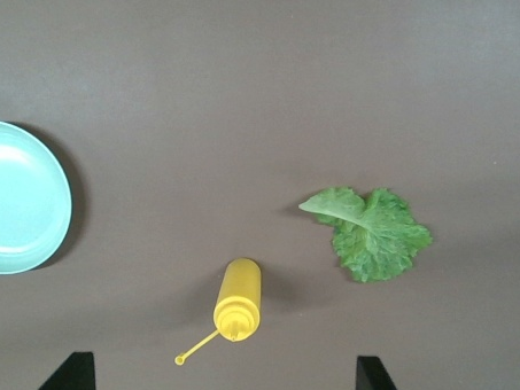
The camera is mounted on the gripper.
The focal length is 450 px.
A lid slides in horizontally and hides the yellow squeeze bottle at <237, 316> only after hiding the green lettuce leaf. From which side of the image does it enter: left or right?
Right.
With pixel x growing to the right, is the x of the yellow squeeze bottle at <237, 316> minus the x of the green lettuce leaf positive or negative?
Negative.
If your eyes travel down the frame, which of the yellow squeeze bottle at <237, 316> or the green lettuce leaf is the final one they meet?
The yellow squeeze bottle.
